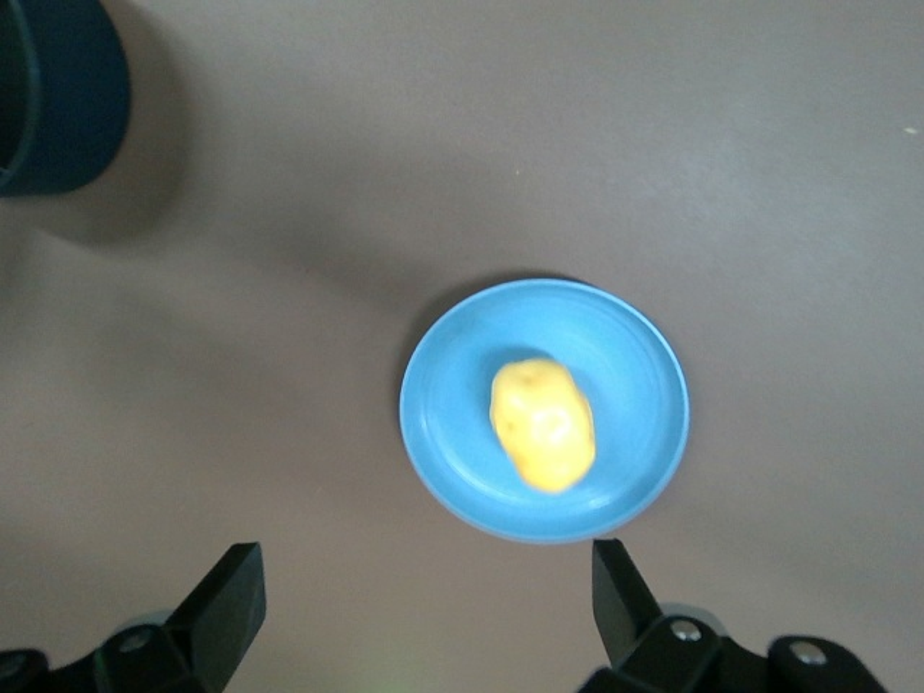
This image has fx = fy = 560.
Prompt: is the potato thinner than 2.5 centimetres across
(yes/no)
Response: no

Prompt: Could you estimate how far the potato is from the camera? No need to be exact. Write numbers in words.
Response: thirty-five centimetres

Prompt: Report the longest visible dimension of the potato. No need to be exact. Write numbers in words.
Response: nine centimetres

Prompt: The plate and the pot: which is further from the camera?
Response: the plate

